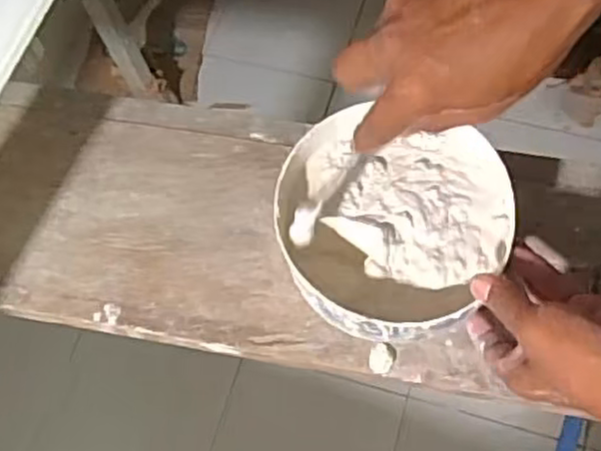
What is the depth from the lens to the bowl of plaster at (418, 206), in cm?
53.5
